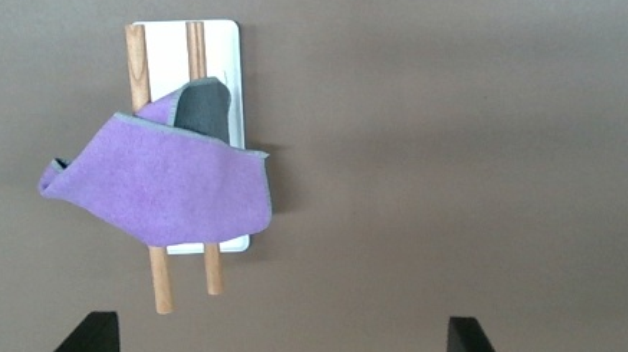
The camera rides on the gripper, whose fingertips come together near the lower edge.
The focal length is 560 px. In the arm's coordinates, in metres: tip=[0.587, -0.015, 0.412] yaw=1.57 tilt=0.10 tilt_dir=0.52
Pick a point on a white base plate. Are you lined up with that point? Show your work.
White base plate: at (167, 40)
Spot straight below the gripper: (289, 126)
Gap right in the picture ≈ -0.117 m
Gap up in the picture ≈ 0.090 m
Picture right, in the arm's axes = (cos(yaw), sin(yaw)) = (cos(1.57), sin(1.57)) = (0.001, 1.000)
Picture up, in the arm's axes = (-sin(yaw), cos(yaw)) = (-1.000, 0.001)
Move = gap right · picture right + gap up · picture up = -0.117 · (0.001, 1.000) + 0.090 · (-1.000, 0.001) = (-0.090, -0.117) m
New position = tip + move = (0.587, -0.015) + (-0.090, -0.117) = (0.497, -0.132) m
Length of the move = √((-0.090)² + (-0.117)²) = 0.148 m
Lined up (within 0.02 m)? 0.148 ≥ 0.02, so no
